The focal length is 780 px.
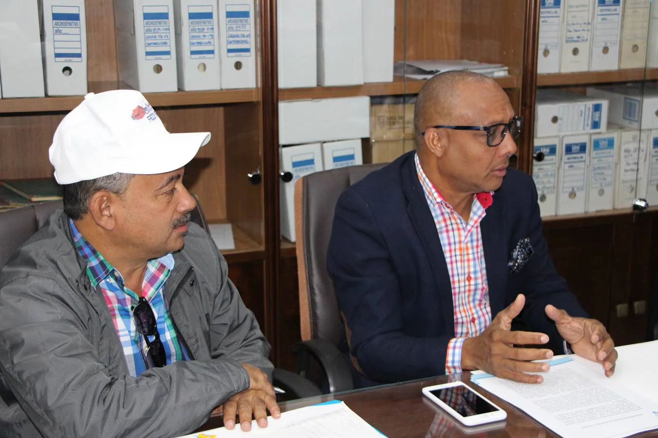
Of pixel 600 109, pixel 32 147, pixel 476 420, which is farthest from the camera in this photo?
pixel 600 109

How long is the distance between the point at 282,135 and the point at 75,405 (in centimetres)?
152

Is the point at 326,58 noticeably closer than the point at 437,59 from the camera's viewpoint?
Yes

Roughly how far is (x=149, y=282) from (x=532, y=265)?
103 cm

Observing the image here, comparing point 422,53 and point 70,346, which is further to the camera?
point 422,53

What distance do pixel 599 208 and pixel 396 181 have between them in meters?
1.56

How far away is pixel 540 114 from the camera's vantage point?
3029 millimetres

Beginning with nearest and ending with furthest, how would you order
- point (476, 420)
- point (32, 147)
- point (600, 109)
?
point (476, 420), point (32, 147), point (600, 109)

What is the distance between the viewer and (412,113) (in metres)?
2.91

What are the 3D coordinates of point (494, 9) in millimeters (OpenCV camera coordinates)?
(633, -803, 2986)

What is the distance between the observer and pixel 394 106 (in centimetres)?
286

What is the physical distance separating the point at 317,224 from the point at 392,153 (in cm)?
99

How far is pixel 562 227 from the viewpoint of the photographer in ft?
10.1

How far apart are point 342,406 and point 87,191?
0.62 m

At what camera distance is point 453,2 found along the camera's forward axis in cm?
302

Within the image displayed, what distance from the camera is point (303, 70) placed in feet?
8.65

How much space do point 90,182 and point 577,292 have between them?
2.26m

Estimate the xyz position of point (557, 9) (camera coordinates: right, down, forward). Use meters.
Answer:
(0.86, -0.79, 2.94)

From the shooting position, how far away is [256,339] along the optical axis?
1.75 metres

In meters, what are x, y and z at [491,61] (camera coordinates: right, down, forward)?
(0.63, -0.62, 3.04)

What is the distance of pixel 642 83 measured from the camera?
318 centimetres

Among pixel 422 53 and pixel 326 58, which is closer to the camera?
pixel 326 58

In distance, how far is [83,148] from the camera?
1.44 meters
